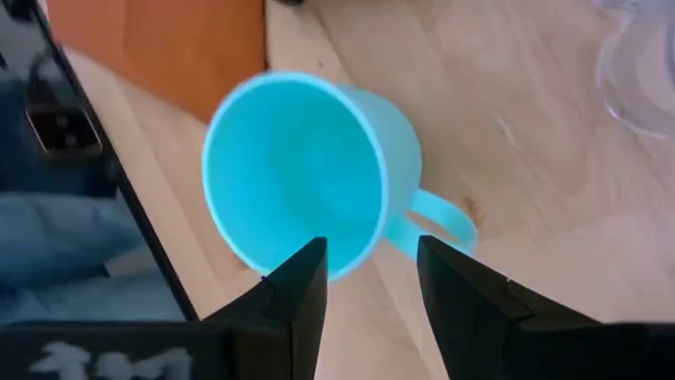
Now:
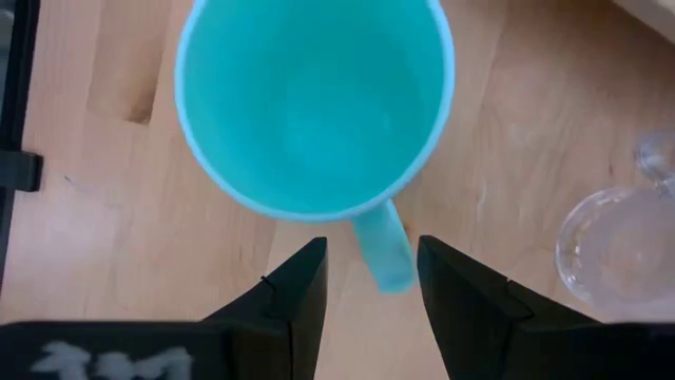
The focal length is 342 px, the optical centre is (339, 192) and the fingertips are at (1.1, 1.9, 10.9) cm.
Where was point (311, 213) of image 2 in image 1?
[358, 254]
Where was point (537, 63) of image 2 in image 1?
out of view
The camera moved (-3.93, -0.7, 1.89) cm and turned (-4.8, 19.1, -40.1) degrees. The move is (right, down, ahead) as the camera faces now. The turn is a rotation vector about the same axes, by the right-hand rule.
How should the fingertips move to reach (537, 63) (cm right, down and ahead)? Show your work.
Same point in image 1: out of view, so can't triangulate
Depth by eye: about 17.0 cm
Right of the camera: about 10.0 cm
Down from the camera: about -6.5 cm
From the fingertips = (right, down, depth) - fingertips = (10.0, -6.5, 17.0) - (1.1, 1.9, 10.9) = (8.9, -8.4, 6.1) cm
Between the fingers? no
